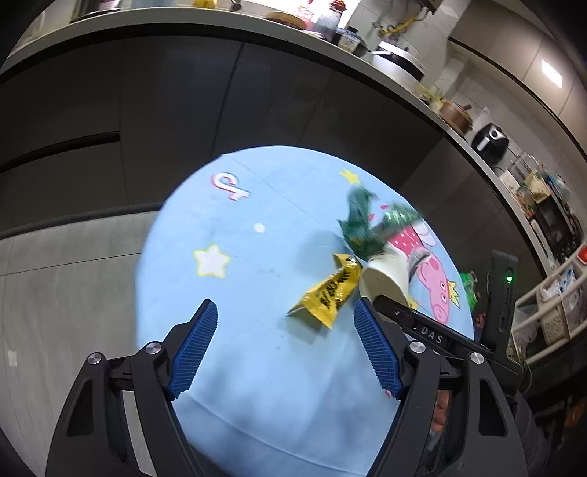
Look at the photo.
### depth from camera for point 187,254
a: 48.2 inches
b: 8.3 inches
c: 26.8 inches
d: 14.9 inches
b: 8.3 inches

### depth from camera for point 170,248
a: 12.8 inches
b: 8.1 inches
b: 8.1 inches

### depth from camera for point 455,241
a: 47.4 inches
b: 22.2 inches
a: 47.4 inches

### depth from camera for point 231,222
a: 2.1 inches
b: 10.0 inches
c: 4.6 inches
b: 10.0 inches

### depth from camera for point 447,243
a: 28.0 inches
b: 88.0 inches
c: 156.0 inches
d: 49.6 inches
d: 49.6 inches

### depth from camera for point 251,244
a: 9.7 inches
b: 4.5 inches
a: 9.7 inches

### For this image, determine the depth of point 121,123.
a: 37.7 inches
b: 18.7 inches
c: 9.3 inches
b: 18.7 inches

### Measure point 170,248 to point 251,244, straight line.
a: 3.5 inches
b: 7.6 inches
a: 3.5 inches

